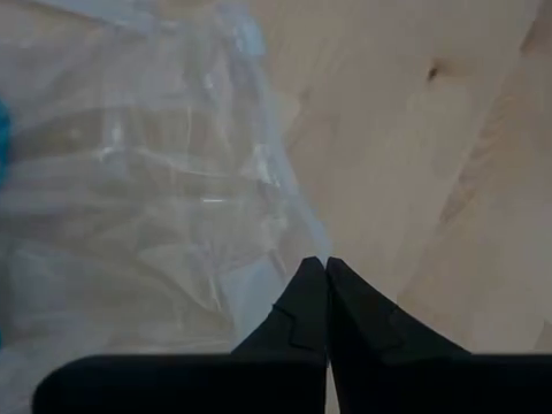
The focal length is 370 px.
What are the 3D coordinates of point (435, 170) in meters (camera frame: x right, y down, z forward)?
(0.079, -0.018, 0.181)

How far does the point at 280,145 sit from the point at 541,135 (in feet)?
0.492

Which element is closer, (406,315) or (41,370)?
(406,315)

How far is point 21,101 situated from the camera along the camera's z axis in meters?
0.139

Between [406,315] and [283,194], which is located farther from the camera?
[283,194]

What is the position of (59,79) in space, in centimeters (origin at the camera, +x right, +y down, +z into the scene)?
(-8.2, -4.8, 14.2)

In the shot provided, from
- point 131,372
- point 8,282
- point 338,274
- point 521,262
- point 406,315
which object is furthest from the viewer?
point 521,262

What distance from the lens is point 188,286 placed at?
0.152 meters

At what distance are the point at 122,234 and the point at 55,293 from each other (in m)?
0.032

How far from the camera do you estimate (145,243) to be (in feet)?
0.487

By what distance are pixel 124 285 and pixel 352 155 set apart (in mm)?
111

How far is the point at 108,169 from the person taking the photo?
146 millimetres

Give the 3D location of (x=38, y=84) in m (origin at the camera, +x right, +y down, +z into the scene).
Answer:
(-0.088, -0.046, 0.141)

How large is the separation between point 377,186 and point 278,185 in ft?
0.157

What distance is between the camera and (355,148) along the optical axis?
0.171 metres

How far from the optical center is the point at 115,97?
0.482ft

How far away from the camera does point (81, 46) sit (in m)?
0.144

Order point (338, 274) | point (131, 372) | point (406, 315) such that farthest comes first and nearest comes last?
point (338, 274), point (406, 315), point (131, 372)

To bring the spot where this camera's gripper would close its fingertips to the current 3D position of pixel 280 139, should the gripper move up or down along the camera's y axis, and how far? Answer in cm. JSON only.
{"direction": "up", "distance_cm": 4.9}

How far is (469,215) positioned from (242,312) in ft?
0.406

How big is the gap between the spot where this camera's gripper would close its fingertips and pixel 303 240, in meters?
0.055

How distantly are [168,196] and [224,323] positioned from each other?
5.7 centimetres

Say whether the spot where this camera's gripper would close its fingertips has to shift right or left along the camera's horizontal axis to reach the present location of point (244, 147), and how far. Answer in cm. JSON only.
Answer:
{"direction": "left", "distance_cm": 2.7}

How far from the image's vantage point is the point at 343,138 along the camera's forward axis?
170mm

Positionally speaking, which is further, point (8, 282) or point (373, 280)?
point (373, 280)

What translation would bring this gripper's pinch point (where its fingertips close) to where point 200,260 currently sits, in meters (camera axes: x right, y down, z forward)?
(-0.045, 0.002, 0.044)

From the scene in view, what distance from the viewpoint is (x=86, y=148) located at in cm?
14.4
